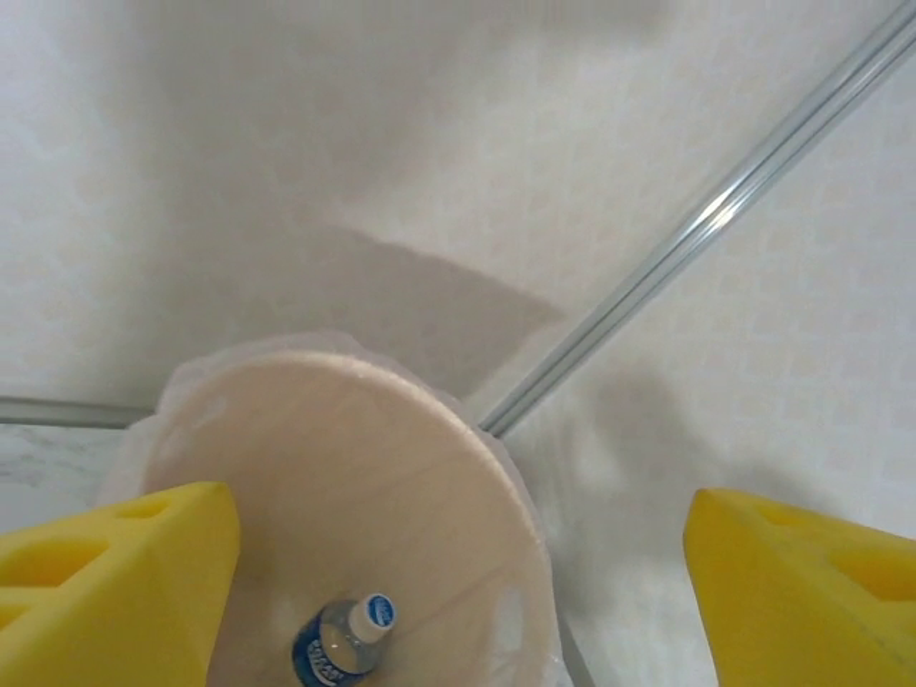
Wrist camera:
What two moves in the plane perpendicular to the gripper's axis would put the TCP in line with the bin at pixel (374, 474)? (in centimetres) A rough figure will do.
Left 8 cm and down 26 cm
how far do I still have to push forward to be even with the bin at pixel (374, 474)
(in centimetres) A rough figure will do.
29 cm
